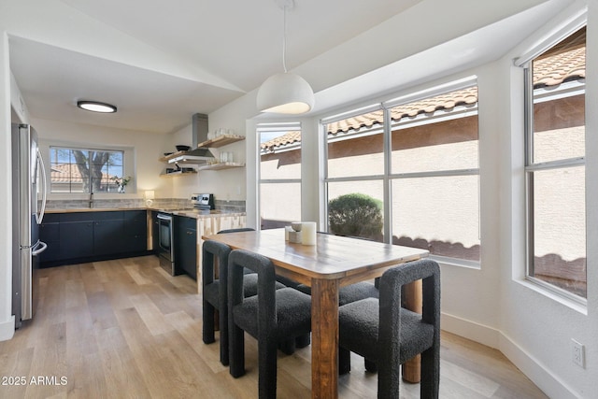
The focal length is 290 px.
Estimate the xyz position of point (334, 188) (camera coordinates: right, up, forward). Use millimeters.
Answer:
(441, 141, 3625)

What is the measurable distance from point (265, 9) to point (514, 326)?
10.2ft

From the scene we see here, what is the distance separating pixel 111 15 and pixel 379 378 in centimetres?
360

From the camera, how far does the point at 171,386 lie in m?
1.76

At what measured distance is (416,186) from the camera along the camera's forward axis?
2820mm

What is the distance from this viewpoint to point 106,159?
5730mm

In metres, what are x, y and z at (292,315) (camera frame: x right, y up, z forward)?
(-0.03, -0.66, 1.65)

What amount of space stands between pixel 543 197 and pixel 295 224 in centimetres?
168

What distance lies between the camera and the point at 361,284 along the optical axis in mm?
2172

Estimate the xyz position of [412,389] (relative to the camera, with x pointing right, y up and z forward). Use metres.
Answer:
(0.69, -1.15, 1.75)

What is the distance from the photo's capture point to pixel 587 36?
1.41 metres

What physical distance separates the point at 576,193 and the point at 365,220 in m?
1.83

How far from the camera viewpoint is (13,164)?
2482 mm

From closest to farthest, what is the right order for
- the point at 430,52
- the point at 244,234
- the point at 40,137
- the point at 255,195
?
the point at 430,52, the point at 244,234, the point at 255,195, the point at 40,137

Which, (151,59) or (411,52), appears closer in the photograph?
(411,52)

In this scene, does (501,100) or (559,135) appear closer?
(559,135)

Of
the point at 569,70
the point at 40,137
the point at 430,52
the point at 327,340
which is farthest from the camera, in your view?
the point at 40,137

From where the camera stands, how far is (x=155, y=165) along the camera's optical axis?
6.03m

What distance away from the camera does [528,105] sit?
202 cm

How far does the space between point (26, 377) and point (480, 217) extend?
3.39 meters

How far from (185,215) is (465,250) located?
324 cm

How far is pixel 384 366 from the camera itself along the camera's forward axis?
4.25 feet

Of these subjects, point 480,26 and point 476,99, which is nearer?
point 480,26
